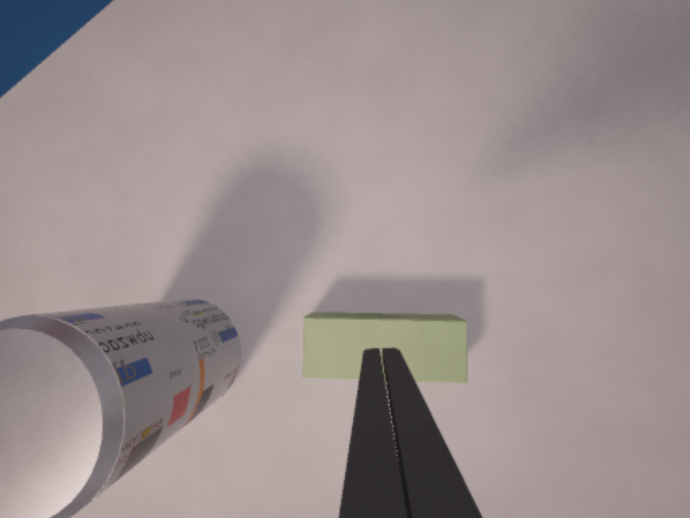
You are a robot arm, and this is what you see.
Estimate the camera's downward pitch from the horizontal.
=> about 84°
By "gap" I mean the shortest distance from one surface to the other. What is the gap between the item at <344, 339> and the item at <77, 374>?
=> about 4.7 centimeters
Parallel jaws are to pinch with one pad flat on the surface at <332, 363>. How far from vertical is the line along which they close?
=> about 0°
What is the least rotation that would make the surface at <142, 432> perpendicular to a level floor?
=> about 0°
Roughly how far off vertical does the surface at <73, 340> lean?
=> about 46°
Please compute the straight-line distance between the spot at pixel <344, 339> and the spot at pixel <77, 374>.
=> about 11.7 centimeters
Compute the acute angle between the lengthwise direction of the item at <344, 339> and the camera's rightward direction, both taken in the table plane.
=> about 1°
